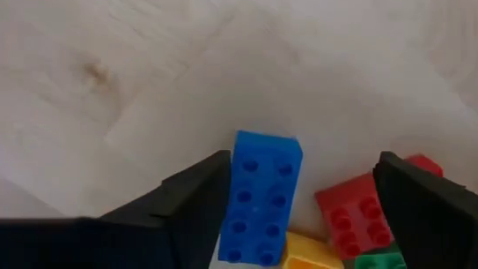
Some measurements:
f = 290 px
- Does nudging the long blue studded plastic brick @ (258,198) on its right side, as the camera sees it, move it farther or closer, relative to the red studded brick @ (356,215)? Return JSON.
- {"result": "farther"}
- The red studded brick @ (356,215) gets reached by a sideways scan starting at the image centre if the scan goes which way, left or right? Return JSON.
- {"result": "right"}
